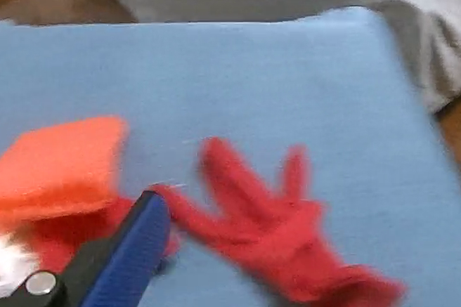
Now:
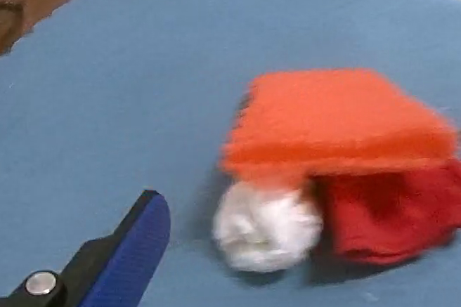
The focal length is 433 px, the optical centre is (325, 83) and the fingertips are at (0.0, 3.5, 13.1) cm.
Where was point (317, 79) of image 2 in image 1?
[52, 130]
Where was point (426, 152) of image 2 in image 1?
[84, 197]
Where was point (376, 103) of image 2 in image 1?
[75, 152]
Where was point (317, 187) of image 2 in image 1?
[35, 227]
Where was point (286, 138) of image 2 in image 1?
out of view
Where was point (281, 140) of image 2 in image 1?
out of view
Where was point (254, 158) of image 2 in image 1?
out of view
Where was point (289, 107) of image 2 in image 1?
[5, 162]
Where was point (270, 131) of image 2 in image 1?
out of view
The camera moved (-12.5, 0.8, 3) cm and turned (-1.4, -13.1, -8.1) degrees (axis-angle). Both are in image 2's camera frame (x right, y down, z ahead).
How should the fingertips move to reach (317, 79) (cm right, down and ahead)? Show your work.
Match in image 1: (52, 130)
Lens distortion: too large to triangulate
Depth ~ 27.5 cm
Right of the camera = (x - centre x) * depth / focal length = (317 - 325) * 27.5 / 433 = -0.5 cm
Down from the camera = (y - centre y) * depth / focal length = (79 - 83) * 27.5 / 433 = -0.3 cm
Offset = (right, down, depth) - fingertips = (-0.5, -0.3, 27.5) - (0.0, 3.5, 13.1) = (-0.5, -3.8, 14.4) cm
Would closing now pinch that exact spot? no
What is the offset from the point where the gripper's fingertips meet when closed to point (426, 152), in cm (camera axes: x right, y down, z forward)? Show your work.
Match in image 1: (84, 197)
Lens distortion: too large to triangulate
Depth ~ 17.9 cm
Right of the camera ~ 4.3 cm
Down from the camera ~ 3.0 cm
Offset = (right, down, depth) - fingertips = (4.3, 3.0, 17.9) - (0.0, 3.5, 13.1) = (4.3, -0.5, 4.8) cm
Would closing now pinch that exact spot? no
